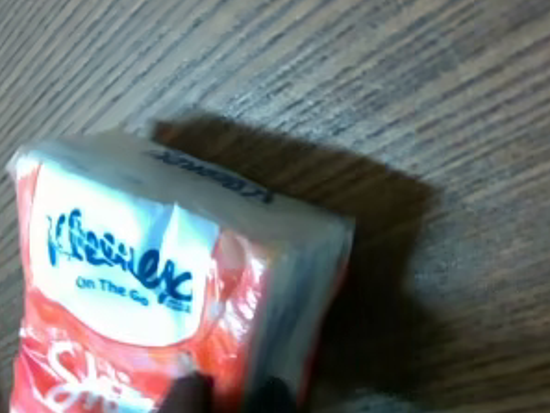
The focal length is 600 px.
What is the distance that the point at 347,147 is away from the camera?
94mm

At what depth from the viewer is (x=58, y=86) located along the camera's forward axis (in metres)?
0.131

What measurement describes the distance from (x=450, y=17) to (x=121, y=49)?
0.216 feet

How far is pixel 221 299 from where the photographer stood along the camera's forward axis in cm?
8.3

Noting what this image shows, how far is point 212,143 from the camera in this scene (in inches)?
4.29

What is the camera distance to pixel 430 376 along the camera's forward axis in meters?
0.093

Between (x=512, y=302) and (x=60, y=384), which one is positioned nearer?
(x=512, y=302)

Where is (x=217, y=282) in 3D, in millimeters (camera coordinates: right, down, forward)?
(-8, 10, 83)

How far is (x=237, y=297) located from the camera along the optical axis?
0.082m

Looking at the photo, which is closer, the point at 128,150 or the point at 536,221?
the point at 536,221

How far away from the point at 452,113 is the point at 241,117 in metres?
0.036

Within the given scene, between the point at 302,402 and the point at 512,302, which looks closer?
the point at 512,302

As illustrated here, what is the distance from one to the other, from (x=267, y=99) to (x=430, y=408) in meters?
0.055

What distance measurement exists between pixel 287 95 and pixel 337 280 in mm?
31

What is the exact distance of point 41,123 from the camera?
13.7cm

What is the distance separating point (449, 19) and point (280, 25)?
1.07 inches

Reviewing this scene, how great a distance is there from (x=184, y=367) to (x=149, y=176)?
30 mm

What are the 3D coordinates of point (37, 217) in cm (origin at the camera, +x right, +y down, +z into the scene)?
(-4.0, 0.2, 9.8)

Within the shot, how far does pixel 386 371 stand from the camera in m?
0.097

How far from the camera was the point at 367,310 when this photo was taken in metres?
0.097

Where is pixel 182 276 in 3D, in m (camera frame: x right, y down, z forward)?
(-0.013, 0.010, 0.086)
